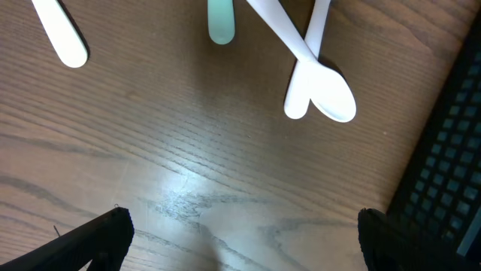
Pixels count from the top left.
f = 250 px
To centre the long white handle at x=62, y=34 by extending the frame, which side should I extend, right or left? left
Horizontally in the camera view, the space between the white spoon at x=323, y=83 and the long white handle at x=62, y=34 lies on which side of the long white handle at x=62, y=34, left or right? right
From the camera's view, is it false that the white spoon at x=323, y=83 is to the right of the gripper? no
